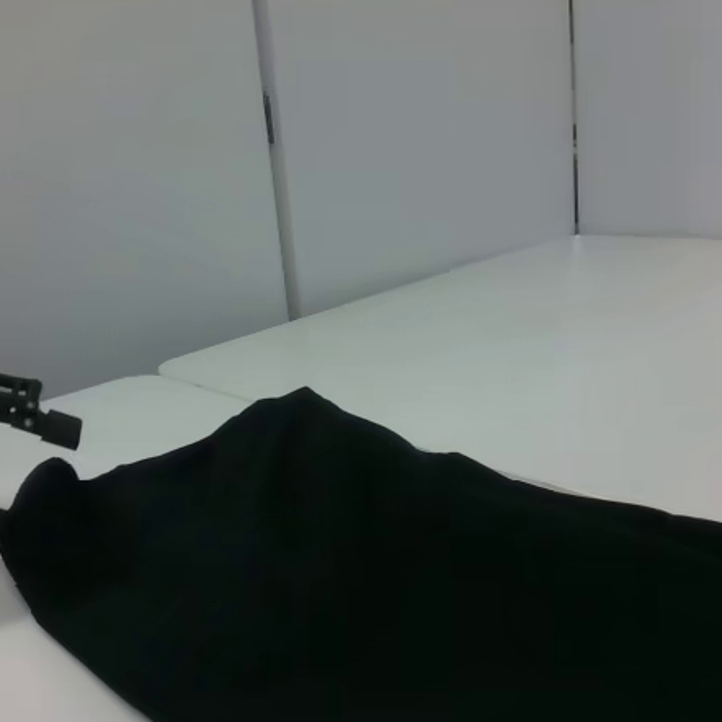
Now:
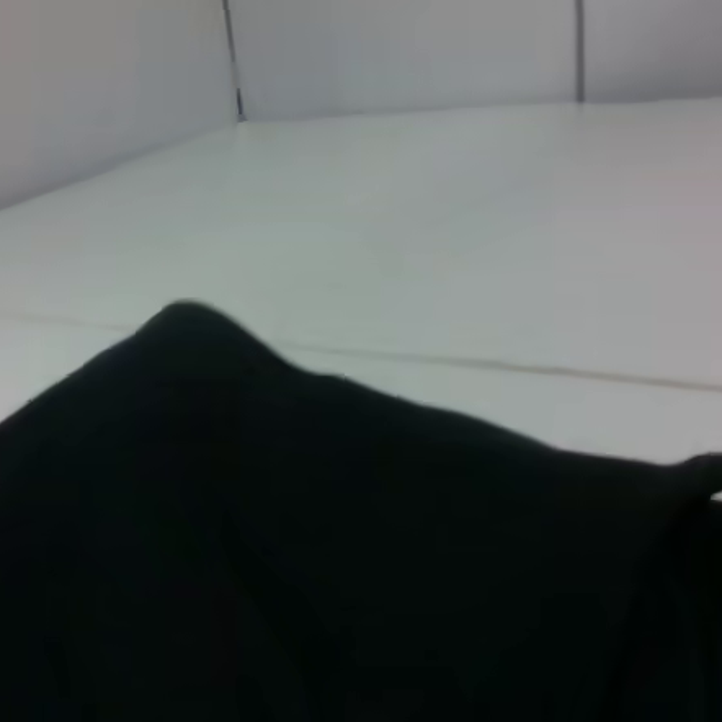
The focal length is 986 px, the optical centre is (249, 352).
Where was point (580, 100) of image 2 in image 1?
out of view
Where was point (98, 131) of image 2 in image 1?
[429, 240]
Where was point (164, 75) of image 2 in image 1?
[501, 189]
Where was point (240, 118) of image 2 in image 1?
[575, 232]
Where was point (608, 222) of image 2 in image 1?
out of view
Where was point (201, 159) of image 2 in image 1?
[531, 276]
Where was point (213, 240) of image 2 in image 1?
[545, 374]
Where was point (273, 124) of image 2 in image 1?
[610, 243]
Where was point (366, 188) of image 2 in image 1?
[719, 334]
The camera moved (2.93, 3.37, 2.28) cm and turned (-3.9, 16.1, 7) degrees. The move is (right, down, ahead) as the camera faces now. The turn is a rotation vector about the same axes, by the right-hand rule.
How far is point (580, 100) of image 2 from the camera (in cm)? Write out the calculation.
Match in image 1: out of view, so can't triangulate
Depth by eye ≈ 92.0 cm
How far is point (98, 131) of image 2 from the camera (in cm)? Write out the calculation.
Match in image 1: (429, 240)
Lens distortion: small
Corrected for the turn = (429, 240) rotated by (3.9, -16.1, -7) degrees = (131, 168)
Disparity in y = 168 − 131 = 37 px
Pixels from centre = 168 − 352 = -184 px
Depth = (focal length × move down − pixels from centre × move ahead) / disparity = (986 × 3.37 − (-184) × 2.28) / 37 = (3322.82 − (-419.52)) / 37 = 3742.34 / 37 = 101.1 cm
